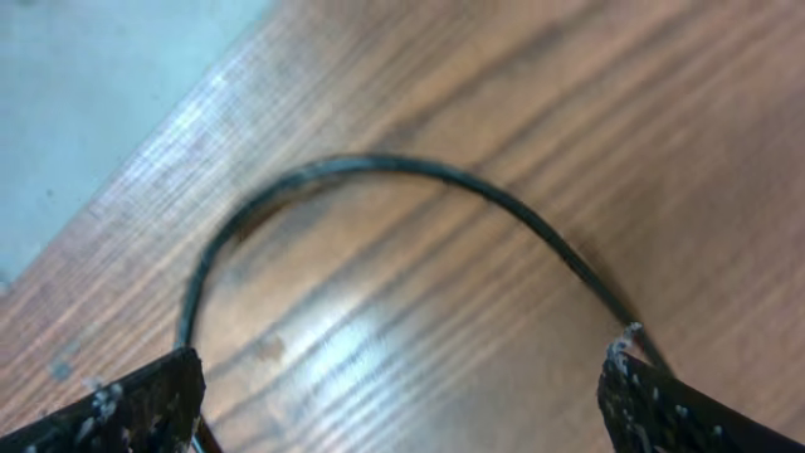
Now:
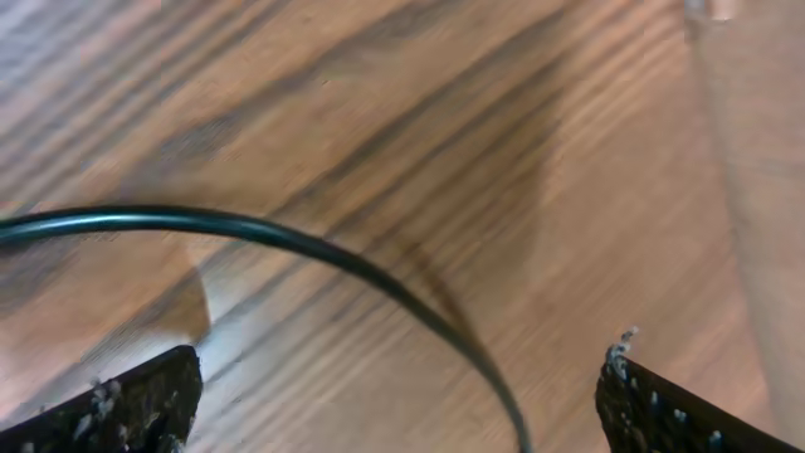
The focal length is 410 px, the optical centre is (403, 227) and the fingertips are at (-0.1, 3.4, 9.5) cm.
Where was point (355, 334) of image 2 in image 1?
[513, 293]
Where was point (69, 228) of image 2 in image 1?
[334, 169]
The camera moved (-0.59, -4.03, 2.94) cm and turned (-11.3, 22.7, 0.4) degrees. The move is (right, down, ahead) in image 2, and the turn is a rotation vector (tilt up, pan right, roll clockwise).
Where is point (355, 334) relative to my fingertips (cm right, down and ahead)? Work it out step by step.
Same point in image 1: (513, 293)
Lens distortion: small
With the camera's turn undone = (513, 293) rotated by (11.3, -22.7, -0.4) degrees = (347, 210)
Parallax in y = 210 - 334 = -124 px
Pixels from centre = 210 - 227 = -17 px
Depth = (focal length · move down - pixels from centre · move ahead) / parallax = (410 · (-4.03) - (-17) · 2.94) / (-124) = (-1652.3 - (-49.98)) / (-124) = -1602.32 / (-124) = 12.9 cm
Right of the camera = (x - centre x) · depth / focal length = (355 - 403) · 12.9 / 410 = -1.5 cm
Down from the camera = (y - centre y) · depth / focal length = (334 - 227) · 12.9 / 410 = 3.4 cm
From the fingertips = (right, down, depth) - fingertips = (-1.5, 3.4, 12.9) - (-0.1, 3.4, 9.5) = (-1.4, 0.0, 3.4) cm
Between the fingers? no
